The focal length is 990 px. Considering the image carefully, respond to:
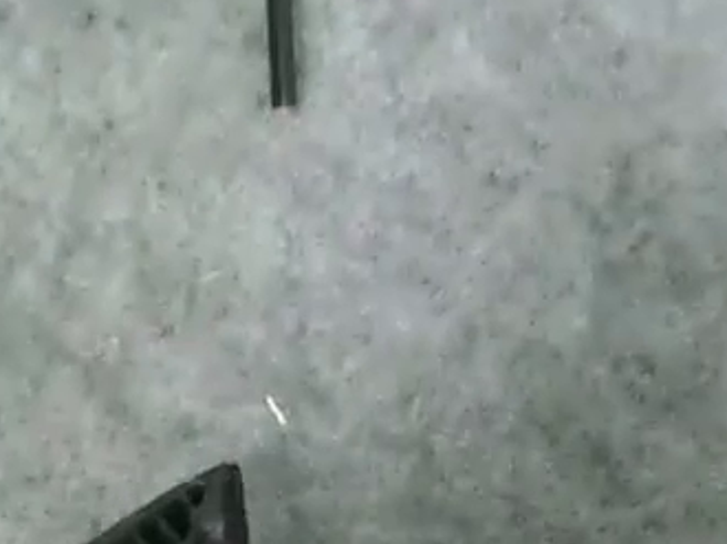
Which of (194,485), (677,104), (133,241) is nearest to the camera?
(194,485)

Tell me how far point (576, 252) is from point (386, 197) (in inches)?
1.22

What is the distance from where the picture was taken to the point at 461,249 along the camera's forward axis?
0.149m

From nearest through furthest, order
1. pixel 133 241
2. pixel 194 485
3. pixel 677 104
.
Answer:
pixel 194 485 → pixel 133 241 → pixel 677 104

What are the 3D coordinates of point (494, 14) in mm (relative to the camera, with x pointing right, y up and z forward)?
(20, 39, 155)

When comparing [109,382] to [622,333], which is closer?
[109,382]

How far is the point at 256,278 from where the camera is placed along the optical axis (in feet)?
0.458

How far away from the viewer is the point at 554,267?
15.2 cm

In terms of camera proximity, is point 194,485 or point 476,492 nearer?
point 194,485

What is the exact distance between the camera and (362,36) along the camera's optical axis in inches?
5.85

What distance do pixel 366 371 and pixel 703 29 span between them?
79 millimetres

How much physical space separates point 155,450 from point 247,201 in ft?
0.122

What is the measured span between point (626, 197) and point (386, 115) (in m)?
0.040

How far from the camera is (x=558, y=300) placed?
5.97 inches

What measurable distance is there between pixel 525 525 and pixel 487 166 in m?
0.054

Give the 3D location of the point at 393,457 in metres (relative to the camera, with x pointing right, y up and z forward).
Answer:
(0.004, -0.027, 0.142)

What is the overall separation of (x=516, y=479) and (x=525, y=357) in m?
0.018

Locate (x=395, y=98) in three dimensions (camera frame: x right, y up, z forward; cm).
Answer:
(0.5, 2.6, 14.9)

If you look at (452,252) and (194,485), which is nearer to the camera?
(194,485)

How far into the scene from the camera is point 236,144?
141 millimetres

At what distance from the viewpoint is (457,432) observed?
0.145m

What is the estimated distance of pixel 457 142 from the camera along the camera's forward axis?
15.0cm

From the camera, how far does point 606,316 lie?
15.3cm
